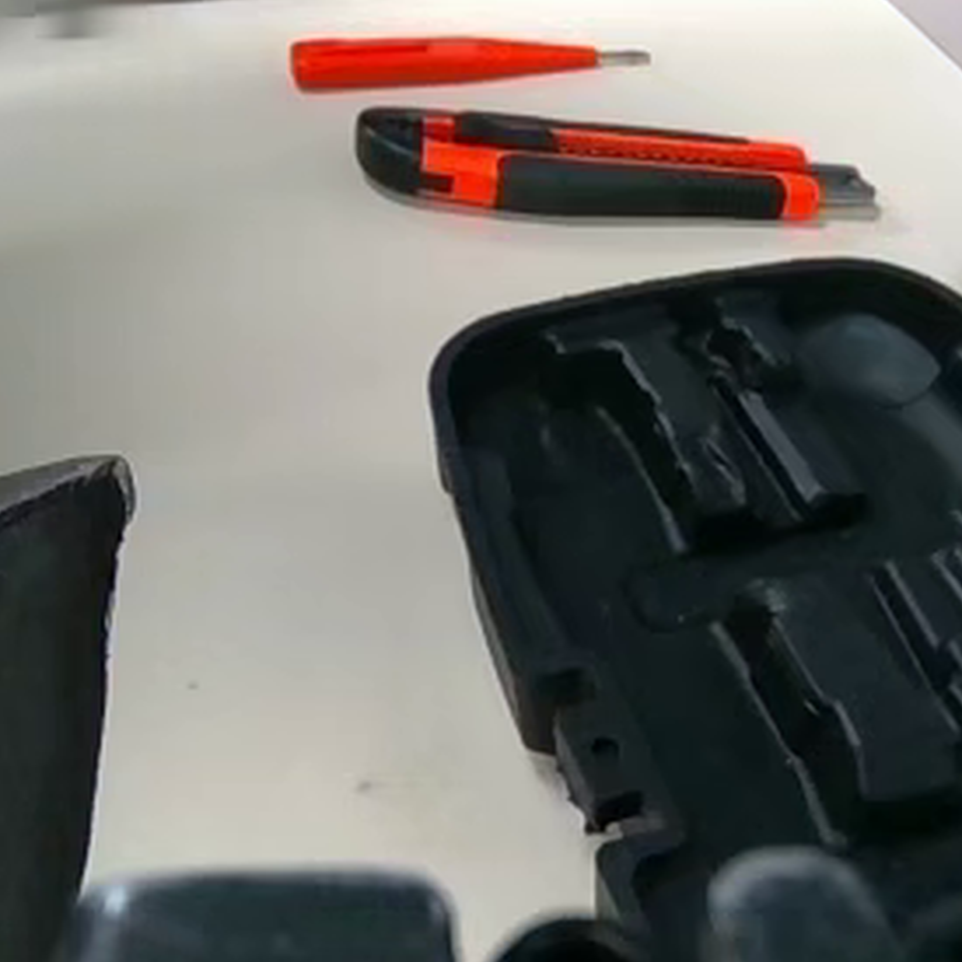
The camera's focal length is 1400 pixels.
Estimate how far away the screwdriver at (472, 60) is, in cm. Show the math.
Real span ≈ 12.0 cm
Endpoints: (291, 66), (648, 55)
Apparent span = √((648 − 291)² + (66 − 55)²) = 357 px
Distance = focal length × real span ÷ apparent span = 1400 × 12.0 ÷ 357 = 47.1 cm
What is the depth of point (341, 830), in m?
0.248
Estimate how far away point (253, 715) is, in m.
0.264
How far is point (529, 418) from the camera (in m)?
0.311
